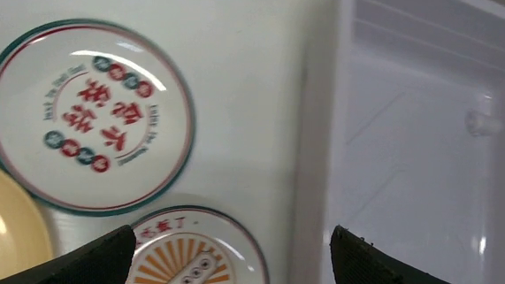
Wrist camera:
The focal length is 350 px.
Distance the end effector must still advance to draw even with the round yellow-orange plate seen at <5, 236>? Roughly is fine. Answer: The forward distance from the fingertips along the tool axis to the round yellow-orange plate seen at <5, 236> is 74 mm.
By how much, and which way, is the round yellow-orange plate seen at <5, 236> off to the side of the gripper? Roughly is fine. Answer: The side-to-side move that centers the gripper on the round yellow-orange plate seen at <5, 236> is 198 mm left.
